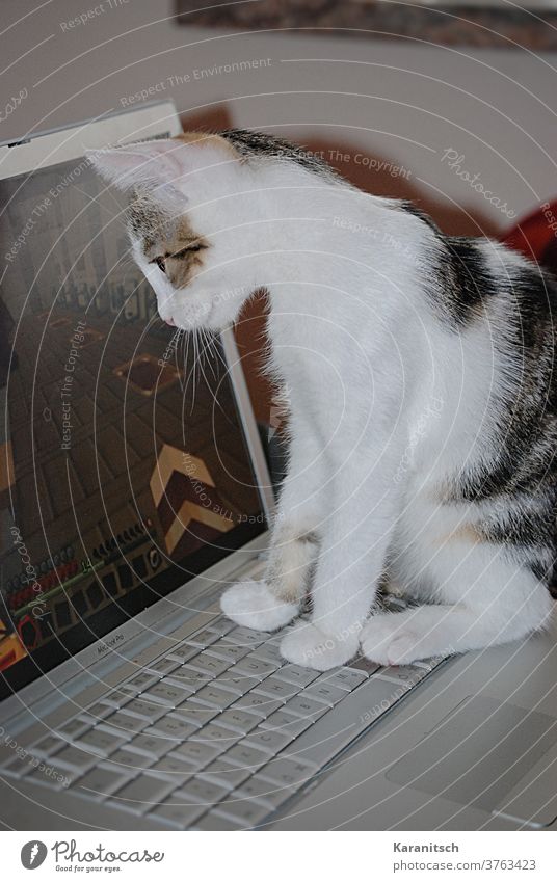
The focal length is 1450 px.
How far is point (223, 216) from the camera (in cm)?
43.2
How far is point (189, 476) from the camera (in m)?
0.493
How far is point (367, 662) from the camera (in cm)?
45.2
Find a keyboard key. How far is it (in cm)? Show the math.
Location: (142, 794)
Endpoints: (113, 803), (173, 783)
Apparent size = sqrt((173 - 113)^2 + (803 - 783)^2) = 63 px
Physical size: about 1.7 cm
Depth = focal length * physical size / apparent size = 1450 * 1.7 / 63 = 39.1 cm
